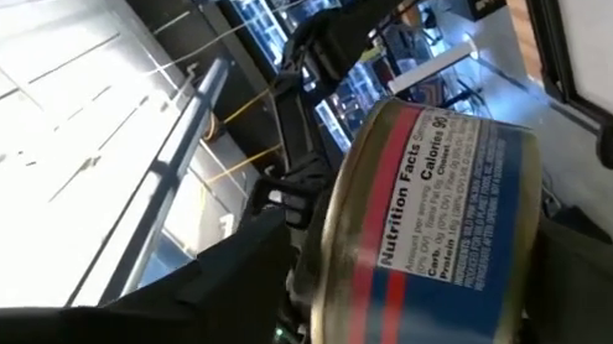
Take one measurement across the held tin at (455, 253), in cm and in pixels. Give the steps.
Physical size ≈ 4.6 cm
Edge pixels: (324, 228), (528, 268)
Size in the image = √((528 - 324)² + (268 - 228)²) = 208 px
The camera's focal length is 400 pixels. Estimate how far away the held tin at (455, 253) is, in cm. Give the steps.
Distance = focal length · physical size / size in the image = 400 · 4.6 / 208 = 8.8 cm
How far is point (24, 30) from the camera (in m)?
2.955
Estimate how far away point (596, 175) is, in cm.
281.8
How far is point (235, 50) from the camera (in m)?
4.422
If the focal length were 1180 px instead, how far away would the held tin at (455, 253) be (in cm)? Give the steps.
Distance = focal length · physical size / size in the image = 1180 · 4.6 / 208 = 26.1 cm
